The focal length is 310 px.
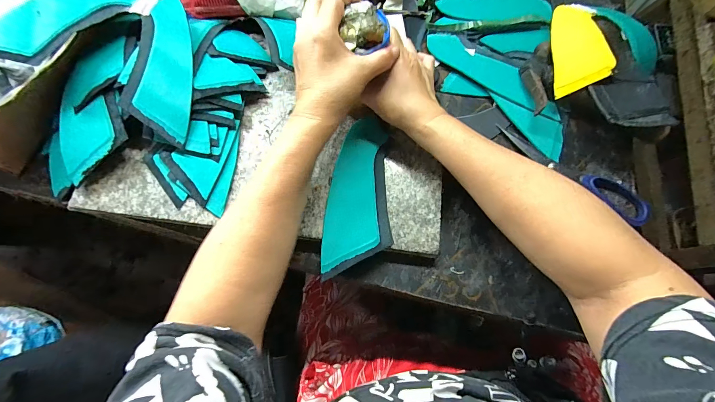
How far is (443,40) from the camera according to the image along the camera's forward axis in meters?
0.435

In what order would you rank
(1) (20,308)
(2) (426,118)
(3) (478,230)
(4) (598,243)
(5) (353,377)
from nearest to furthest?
(4) (598,243) < (2) (426,118) < (3) (478,230) < (5) (353,377) < (1) (20,308)

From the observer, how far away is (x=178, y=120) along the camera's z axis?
34.1 cm

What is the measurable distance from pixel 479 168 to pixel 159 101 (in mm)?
342

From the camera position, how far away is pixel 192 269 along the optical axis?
259mm

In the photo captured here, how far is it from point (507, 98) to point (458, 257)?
0.225 m

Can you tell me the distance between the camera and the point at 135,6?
34.8 centimetres

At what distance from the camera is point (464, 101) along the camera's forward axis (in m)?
0.418

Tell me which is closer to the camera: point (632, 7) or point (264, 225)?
point (264, 225)

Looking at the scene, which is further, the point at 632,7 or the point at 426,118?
the point at 632,7

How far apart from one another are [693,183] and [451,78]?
77.8 centimetres

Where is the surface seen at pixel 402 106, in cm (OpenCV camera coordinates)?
(4.7, -9.8, 32.1)

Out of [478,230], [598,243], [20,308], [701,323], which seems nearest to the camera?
[701,323]

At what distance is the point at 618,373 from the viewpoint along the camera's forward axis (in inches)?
7.91

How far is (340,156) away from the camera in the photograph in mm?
360

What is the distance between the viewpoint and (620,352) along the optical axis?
8.12 inches

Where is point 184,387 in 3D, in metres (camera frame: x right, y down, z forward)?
(-0.109, 0.117, 0.194)

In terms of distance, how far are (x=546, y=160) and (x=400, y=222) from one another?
20.2 centimetres

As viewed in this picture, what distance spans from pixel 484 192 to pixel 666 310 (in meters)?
0.148

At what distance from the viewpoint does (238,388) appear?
0.736ft

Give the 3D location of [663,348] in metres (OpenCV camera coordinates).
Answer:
(0.184, 0.089, 0.187)

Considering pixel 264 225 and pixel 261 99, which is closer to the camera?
pixel 264 225

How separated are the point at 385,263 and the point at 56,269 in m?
1.352
